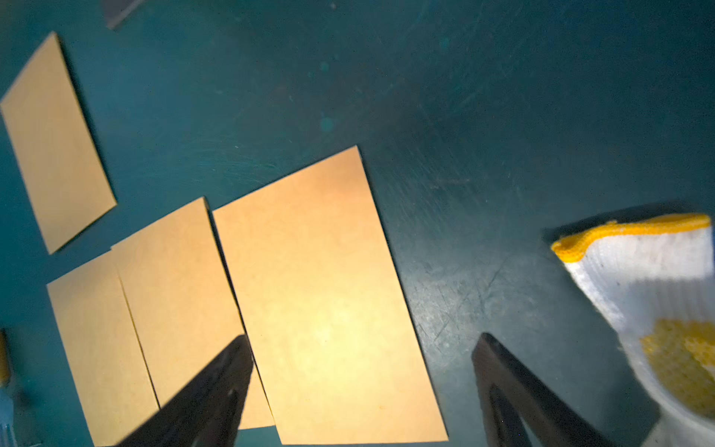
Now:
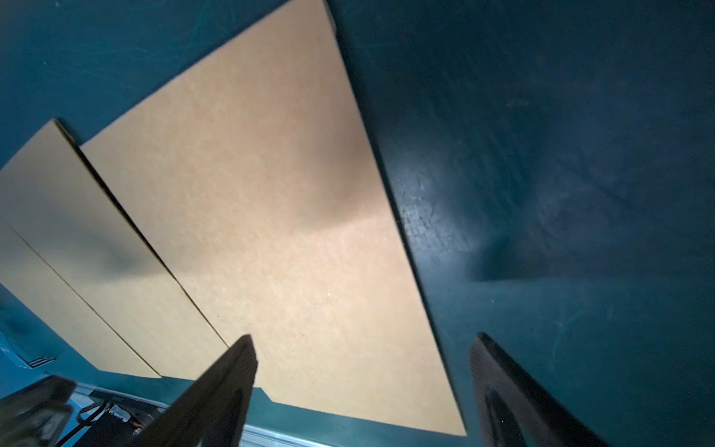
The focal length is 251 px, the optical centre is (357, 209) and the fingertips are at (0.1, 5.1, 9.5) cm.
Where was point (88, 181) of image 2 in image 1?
[206, 233]
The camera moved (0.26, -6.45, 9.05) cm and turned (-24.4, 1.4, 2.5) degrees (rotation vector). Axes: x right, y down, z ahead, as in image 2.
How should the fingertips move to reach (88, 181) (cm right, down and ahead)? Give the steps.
Match in image 1: (206, 233)
Lens distortion: small
With the camera's turn undone = (206, 233) rotated by (24.4, -1.4, -2.5) degrees = (189, 130)
Disparity in x = 189 − 88 = 101 px
Pixels from centre = 189 − 357 = -168 px
Depth = (focal length × move right − pixels from centre × move ahead) / disparity = (251 × 0.26 − (-168) × 9.05) / 101 = (65.26 − (-1520.4)) / 101 = 1585.66 / 101 = 15.7 cm
Right of the camera ≈ -16.9 cm
Down from the camera ≈ -1.6 cm
Offset = (right, down, depth) − fingertips = (-16.9, -1.6, 15.7) − (0.1, 5.1, 9.5) = (-17.0, -6.7, 6.2) cm
Between the fingers? no
